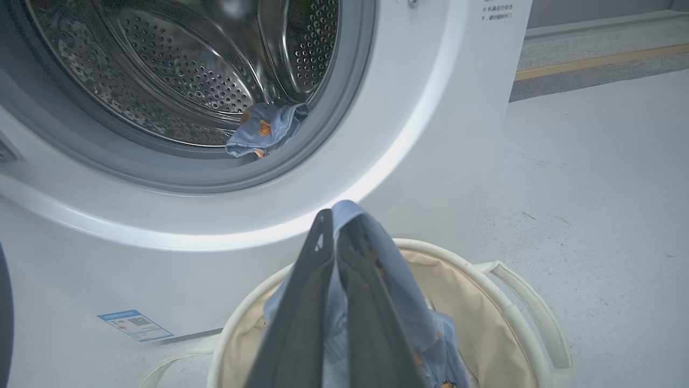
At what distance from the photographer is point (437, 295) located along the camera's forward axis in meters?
0.363

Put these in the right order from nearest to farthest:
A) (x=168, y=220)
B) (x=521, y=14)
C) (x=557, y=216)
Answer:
(x=521, y=14), (x=168, y=220), (x=557, y=216)

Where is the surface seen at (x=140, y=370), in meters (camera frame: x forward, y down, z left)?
(0.460, 0.339, 0.374)

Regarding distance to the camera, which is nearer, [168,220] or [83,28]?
[168,220]

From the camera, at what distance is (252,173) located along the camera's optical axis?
294 millimetres

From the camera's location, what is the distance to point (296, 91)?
59.6cm

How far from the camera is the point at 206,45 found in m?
0.526

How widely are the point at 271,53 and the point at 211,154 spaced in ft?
1.089

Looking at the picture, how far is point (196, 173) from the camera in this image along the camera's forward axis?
28.9 centimetres

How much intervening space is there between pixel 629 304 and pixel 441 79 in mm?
547

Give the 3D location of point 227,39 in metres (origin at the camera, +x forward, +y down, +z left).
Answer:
(0.517, -0.298, 0.233)

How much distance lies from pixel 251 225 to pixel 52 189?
0.207m

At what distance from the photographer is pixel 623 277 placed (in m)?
0.467

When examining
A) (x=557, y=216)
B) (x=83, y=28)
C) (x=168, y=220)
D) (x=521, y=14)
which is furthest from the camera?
(x=557, y=216)

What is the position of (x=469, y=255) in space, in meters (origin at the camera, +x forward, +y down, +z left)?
(0.552, 0.145, -0.267)

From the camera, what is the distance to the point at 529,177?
0.713 meters

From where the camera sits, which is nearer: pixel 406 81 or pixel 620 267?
pixel 406 81

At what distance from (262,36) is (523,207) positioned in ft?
2.326

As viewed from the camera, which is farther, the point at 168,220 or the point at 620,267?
the point at 620,267

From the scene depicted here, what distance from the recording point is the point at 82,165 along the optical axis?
0.251m

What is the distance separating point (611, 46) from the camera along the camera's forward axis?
1.064 meters

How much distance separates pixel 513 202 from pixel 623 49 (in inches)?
41.39

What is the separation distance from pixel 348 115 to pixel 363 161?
0.059 meters
